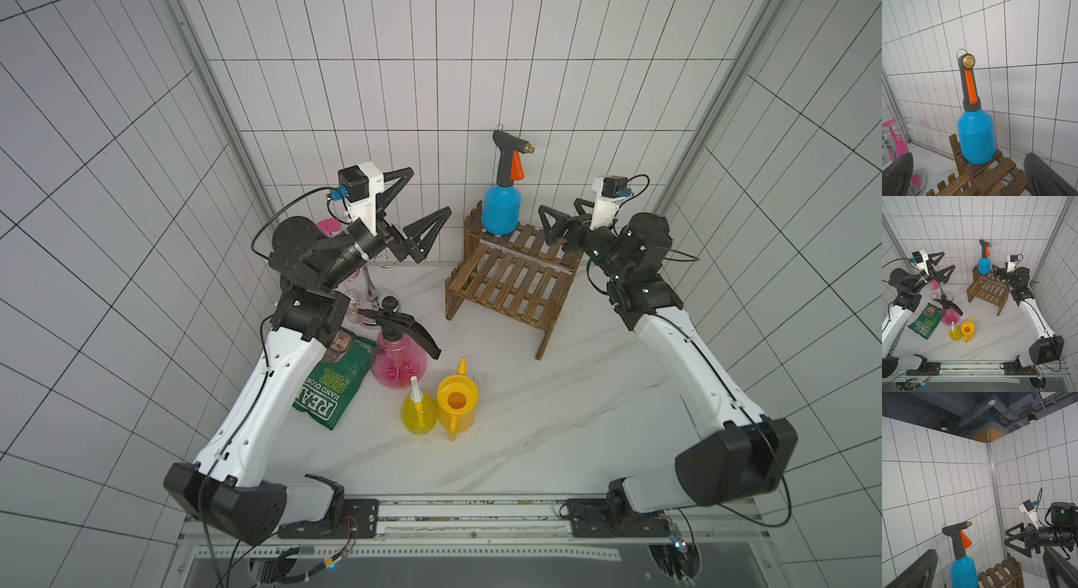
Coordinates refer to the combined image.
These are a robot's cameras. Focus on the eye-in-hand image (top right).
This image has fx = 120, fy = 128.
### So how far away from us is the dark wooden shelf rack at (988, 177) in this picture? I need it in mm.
261mm

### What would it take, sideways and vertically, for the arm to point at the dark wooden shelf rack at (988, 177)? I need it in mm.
right by 44mm / down by 189mm

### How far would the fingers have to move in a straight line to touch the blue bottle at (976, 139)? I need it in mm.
168mm

